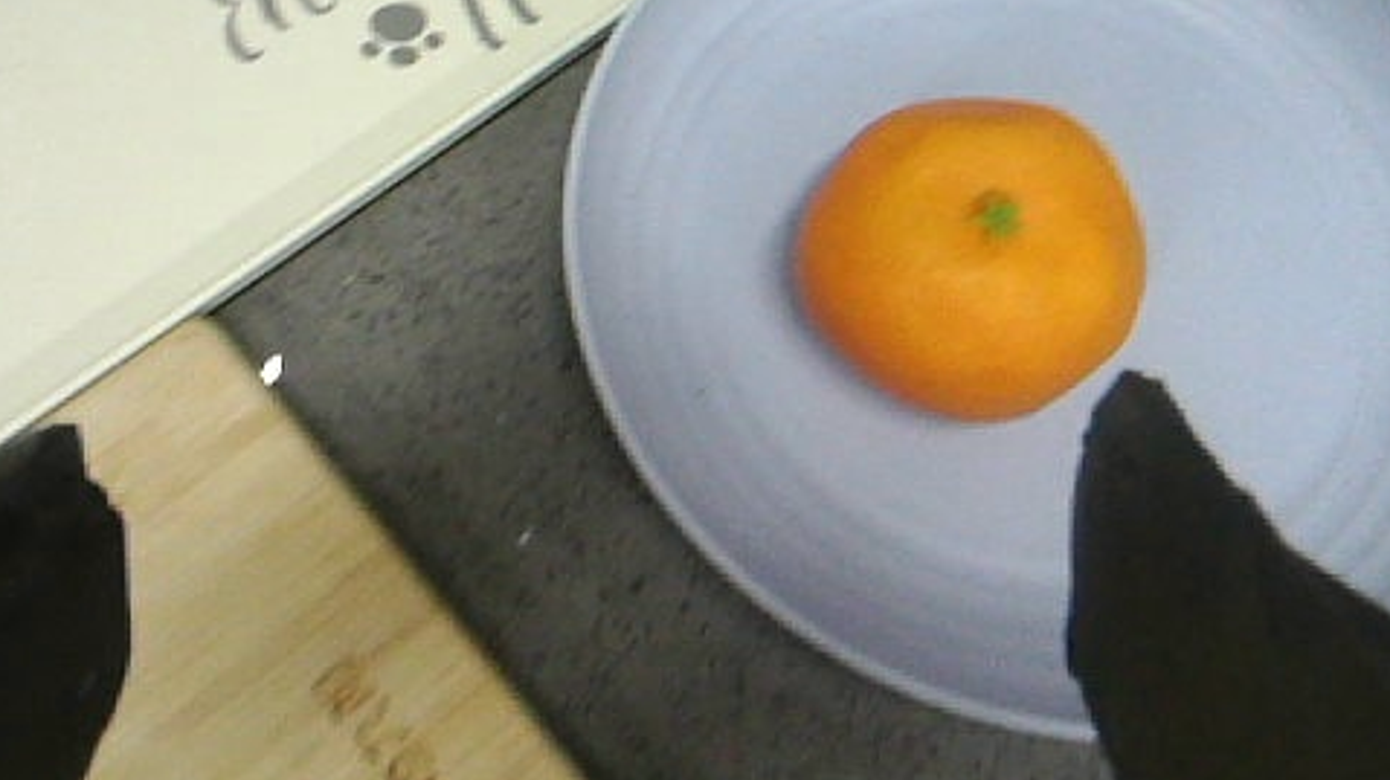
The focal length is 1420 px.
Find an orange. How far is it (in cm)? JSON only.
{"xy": [967, 239], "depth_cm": 28.9}
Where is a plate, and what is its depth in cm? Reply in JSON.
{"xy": [1347, 323], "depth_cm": 33.9}
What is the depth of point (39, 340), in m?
0.337
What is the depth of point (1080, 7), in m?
0.371
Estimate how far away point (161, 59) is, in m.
0.369
